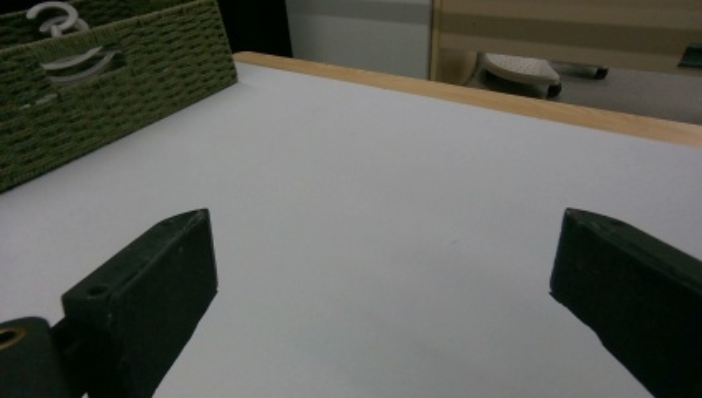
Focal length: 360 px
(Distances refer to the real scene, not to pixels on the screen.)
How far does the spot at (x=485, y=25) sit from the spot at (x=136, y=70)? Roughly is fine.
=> About 1.28 meters
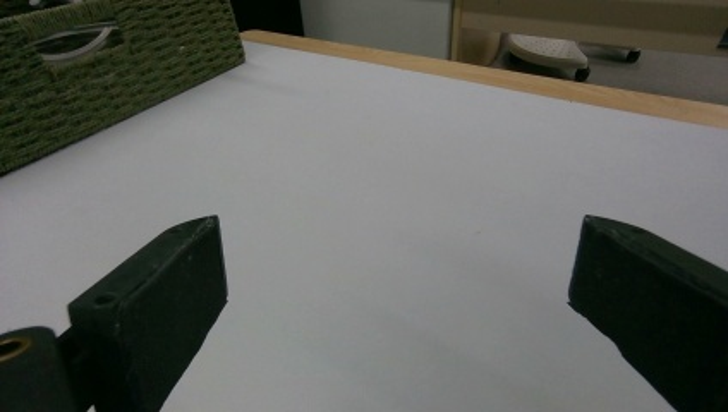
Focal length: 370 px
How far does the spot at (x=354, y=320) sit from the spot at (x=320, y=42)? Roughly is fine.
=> About 0.52 meters
